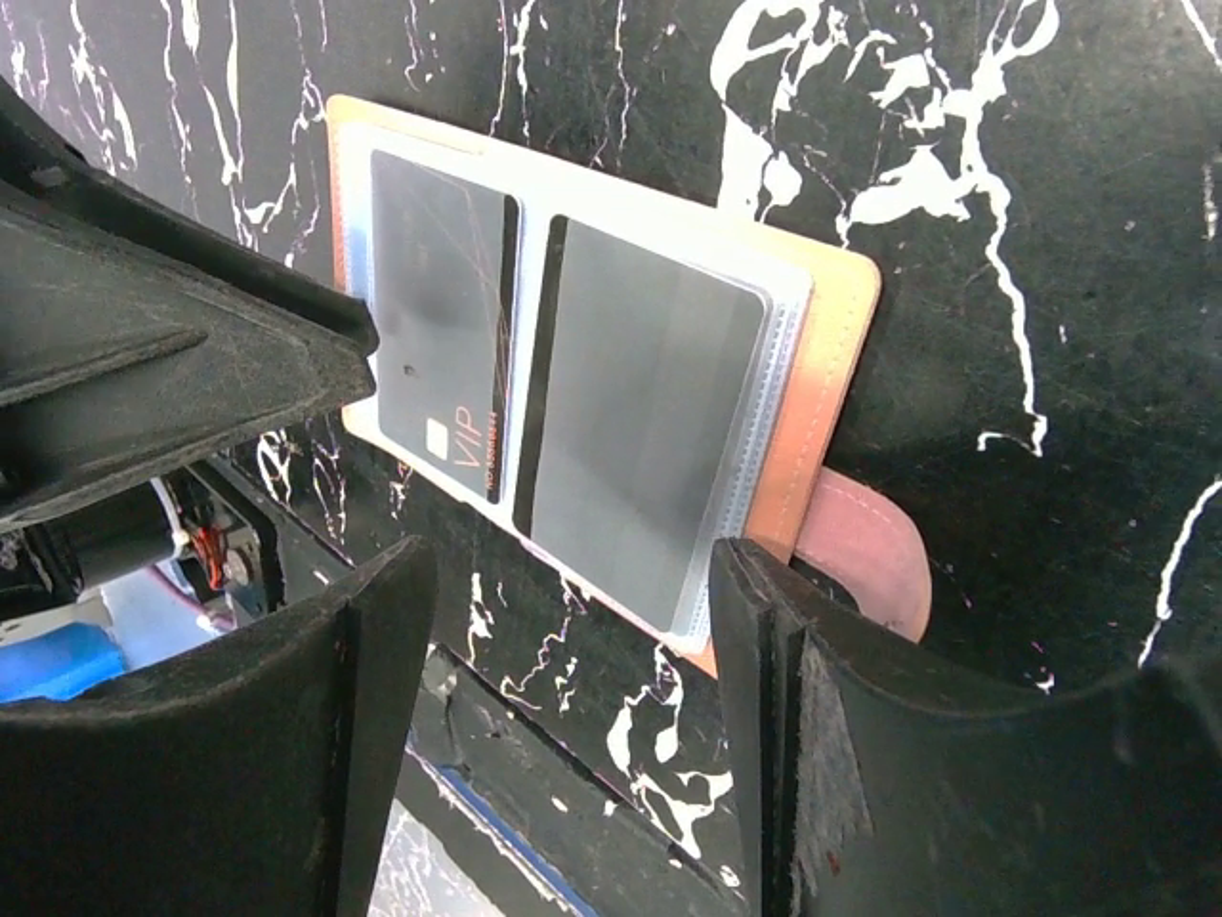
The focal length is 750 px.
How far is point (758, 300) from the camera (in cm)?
13.9
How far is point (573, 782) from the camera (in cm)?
25.3
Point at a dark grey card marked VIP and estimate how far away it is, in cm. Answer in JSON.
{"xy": [443, 228], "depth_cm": 18.8}
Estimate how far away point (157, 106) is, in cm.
28.3
